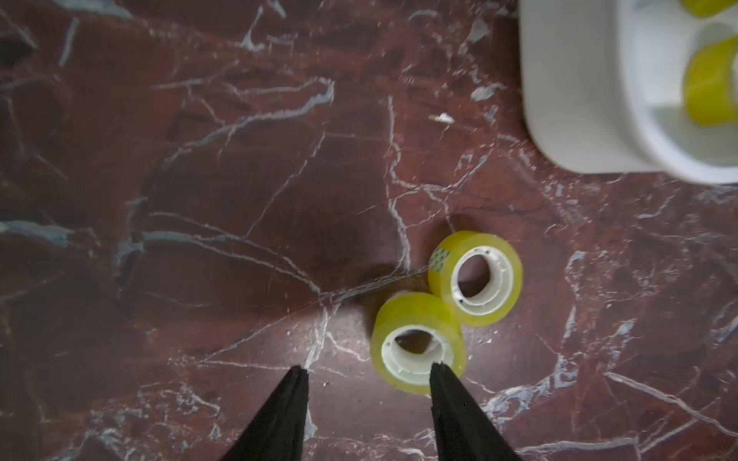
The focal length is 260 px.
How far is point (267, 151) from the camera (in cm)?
13.5
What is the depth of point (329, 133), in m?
0.139
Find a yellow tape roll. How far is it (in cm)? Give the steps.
Pixel: (480, 309)
Edges: (444, 240), (510, 309)
Size in pixels = sqrt((510 - 444)^2 + (309 - 240)^2) = 95 px
True size: about 5.1 cm
Depth = focal length * true size / size in pixels = 260 * 5.1 / 95 = 14.0 cm
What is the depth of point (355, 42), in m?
0.137
